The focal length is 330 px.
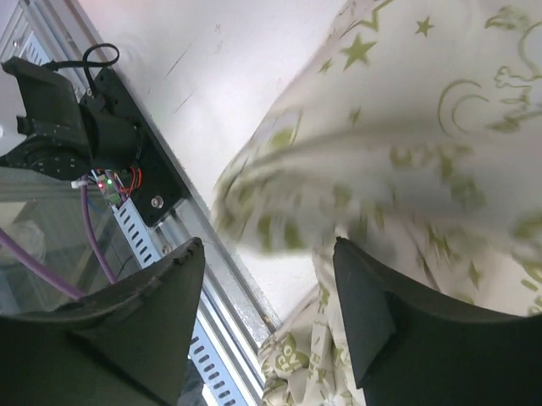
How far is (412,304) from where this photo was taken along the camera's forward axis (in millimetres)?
75

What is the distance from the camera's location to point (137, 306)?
0.076 meters

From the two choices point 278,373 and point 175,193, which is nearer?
point 278,373

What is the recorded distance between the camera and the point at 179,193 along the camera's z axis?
355mm

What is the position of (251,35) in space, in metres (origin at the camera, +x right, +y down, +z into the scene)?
(-0.020, -0.163, 0.314)

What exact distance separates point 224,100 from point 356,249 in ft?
0.827

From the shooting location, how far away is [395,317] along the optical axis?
0.078m

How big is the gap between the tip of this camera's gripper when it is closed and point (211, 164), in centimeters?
21.2

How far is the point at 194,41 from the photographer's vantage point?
0.344m

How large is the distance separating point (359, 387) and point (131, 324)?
0.079 m

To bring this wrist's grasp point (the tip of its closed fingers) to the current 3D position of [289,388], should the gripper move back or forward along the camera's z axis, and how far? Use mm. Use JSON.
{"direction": "forward", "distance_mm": 96}

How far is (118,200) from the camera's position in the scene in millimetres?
409

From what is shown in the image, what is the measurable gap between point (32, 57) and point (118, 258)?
0.327 metres

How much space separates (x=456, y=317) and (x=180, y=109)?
34.8 cm

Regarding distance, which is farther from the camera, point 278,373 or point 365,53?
point 278,373

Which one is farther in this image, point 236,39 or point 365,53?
point 236,39

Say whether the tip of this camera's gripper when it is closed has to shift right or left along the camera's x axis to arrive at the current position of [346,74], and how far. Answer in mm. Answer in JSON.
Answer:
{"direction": "right", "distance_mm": 27}

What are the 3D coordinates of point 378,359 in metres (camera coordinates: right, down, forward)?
(0.029, 0.043, 0.090)

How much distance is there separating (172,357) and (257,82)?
269 mm

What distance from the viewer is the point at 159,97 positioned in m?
0.370

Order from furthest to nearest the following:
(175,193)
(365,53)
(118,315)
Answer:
(175,193) → (365,53) → (118,315)

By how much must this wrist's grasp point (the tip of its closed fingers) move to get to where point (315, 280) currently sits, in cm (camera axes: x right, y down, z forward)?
(4.1, 5.0, 15.0)

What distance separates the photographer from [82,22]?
0.423 m

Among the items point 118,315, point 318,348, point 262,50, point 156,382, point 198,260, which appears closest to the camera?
point 118,315

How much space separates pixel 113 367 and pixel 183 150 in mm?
315

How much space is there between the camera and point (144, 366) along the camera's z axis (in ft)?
0.262

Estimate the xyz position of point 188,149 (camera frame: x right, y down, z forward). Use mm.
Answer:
(-91, -61, 356)
